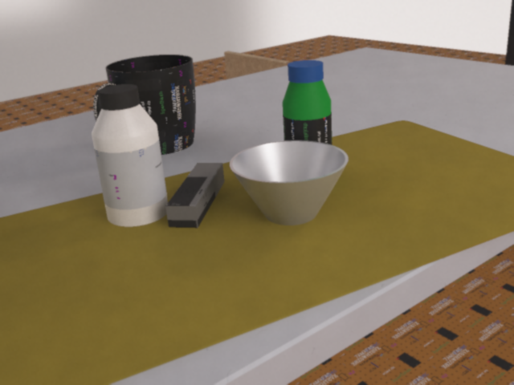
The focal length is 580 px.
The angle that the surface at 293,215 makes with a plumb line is 30 degrees.
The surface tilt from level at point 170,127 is 82 degrees.
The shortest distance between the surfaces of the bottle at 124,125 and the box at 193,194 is 1.0 cm.
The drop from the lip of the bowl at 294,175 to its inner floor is 4.0 cm.
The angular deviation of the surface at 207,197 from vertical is 0 degrees.
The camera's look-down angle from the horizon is 24 degrees.
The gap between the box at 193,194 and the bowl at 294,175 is 3.4 cm.
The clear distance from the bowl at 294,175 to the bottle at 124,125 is 5.8 cm.
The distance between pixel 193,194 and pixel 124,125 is 7.7 cm.
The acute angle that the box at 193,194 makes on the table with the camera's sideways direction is 80 degrees.
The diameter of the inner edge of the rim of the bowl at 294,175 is 8.7 cm.
